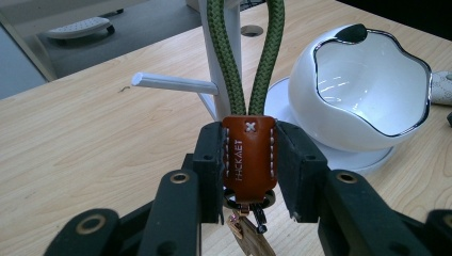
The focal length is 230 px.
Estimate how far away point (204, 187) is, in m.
0.076
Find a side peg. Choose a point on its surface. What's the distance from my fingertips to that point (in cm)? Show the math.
Where the fingertips would meet: pixel (245, 143), depth ≈ 11.4 cm
Side peg: pixel (173, 83), depth ≈ 12.5 cm
Forward = object depth - fingertip depth = 12.5 - 11.4 = 1.1 cm
Right of the fingertips ≈ -3.8 cm
Down from the fingertips ≈ -3.1 cm
Distance = √(forward² + right² + down²) = √(1.1² + (-3.8)² + (-3.1)²) = 5.0 cm
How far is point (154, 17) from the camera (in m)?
1.917
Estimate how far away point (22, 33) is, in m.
1.105
